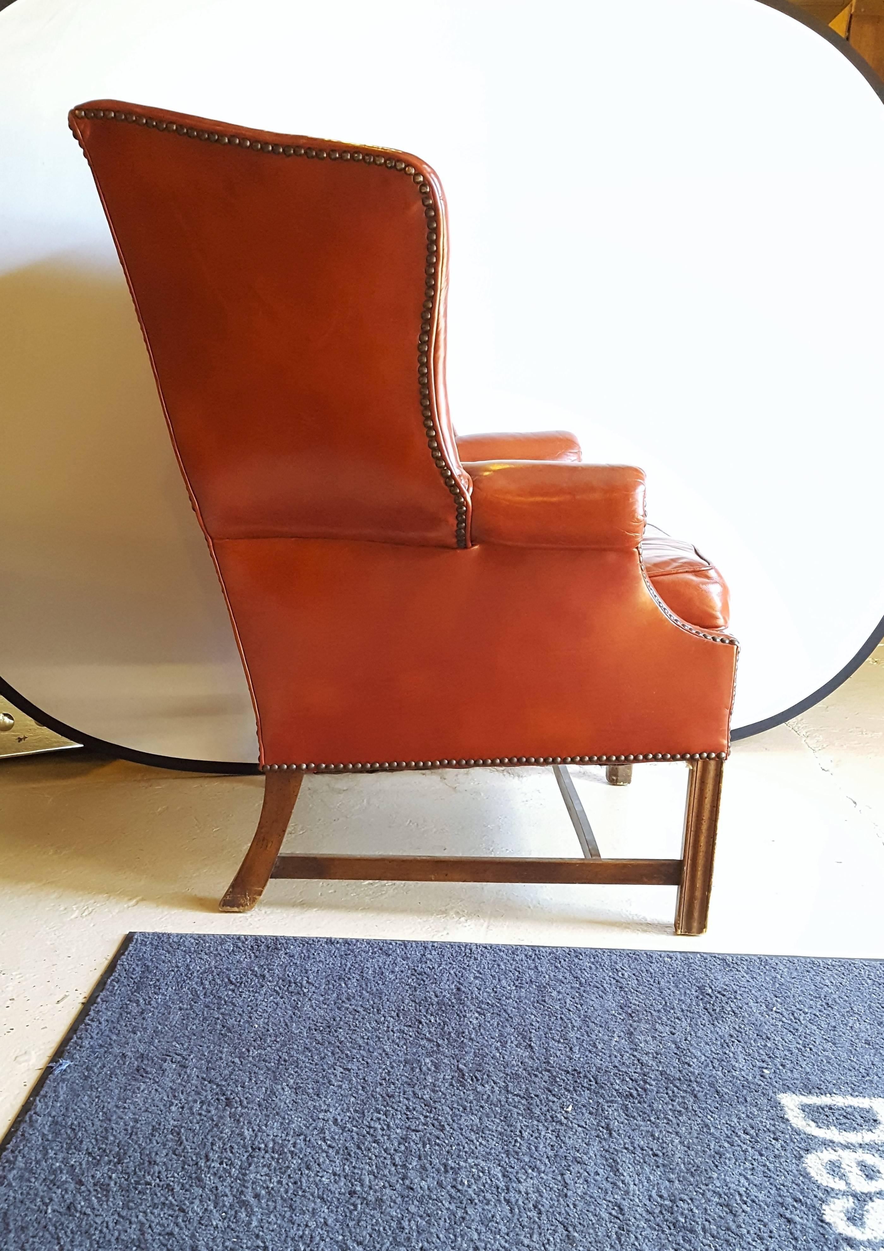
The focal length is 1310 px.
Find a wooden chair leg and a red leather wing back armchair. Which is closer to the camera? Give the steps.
Wooden chair leg: at (698, 846), depth ≈ 180.7 cm
Red leather wing back armchair: at (395, 500), depth ≈ 163.8 cm
Comparison: 163.8 < 180.7
Answer: red leather wing back armchair
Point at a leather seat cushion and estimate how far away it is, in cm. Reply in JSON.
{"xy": [687, 582], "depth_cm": 174.2}
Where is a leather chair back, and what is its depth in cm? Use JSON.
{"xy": [288, 322], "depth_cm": 154.3}
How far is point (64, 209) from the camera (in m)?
2.08
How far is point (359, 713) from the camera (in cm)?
177.4
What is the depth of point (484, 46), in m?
2.08
